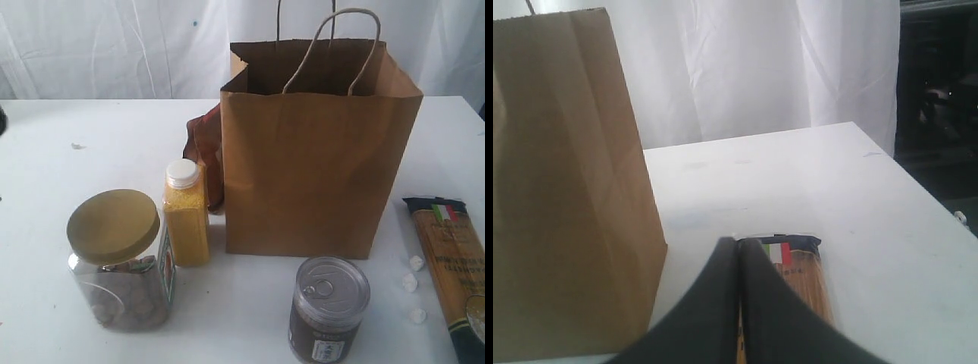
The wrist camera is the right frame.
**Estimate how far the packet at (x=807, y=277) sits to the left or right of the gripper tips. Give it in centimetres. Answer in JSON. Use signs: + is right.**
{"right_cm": 6.8}

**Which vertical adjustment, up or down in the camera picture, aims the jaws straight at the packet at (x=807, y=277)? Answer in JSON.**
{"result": "down"}

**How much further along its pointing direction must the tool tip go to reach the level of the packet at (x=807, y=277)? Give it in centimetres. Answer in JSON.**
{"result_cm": 18.6}

